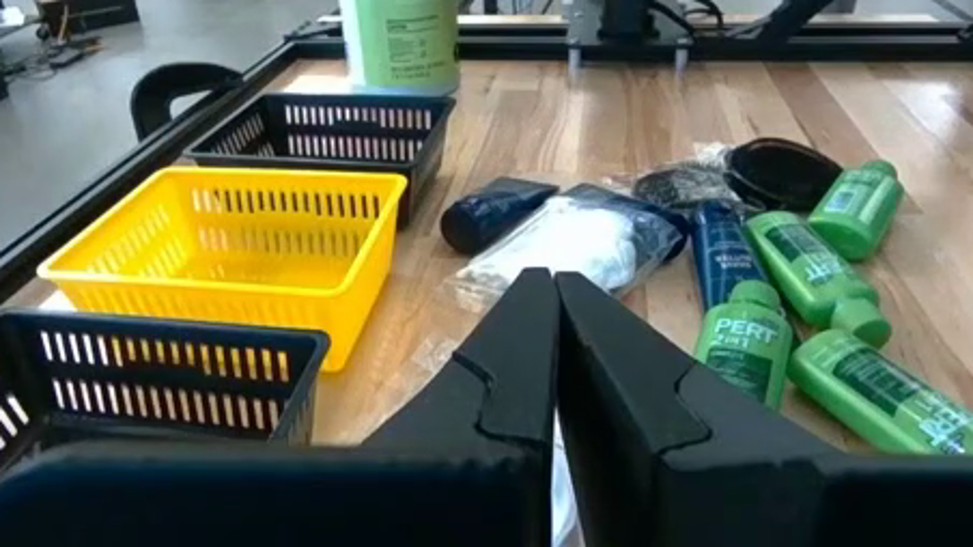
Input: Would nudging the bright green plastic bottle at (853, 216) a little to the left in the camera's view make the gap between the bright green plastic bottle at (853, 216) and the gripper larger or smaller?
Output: Smaller.
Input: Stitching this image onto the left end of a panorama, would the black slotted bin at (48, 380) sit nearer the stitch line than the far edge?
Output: No.
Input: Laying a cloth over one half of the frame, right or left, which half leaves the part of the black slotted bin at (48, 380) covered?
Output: Left.
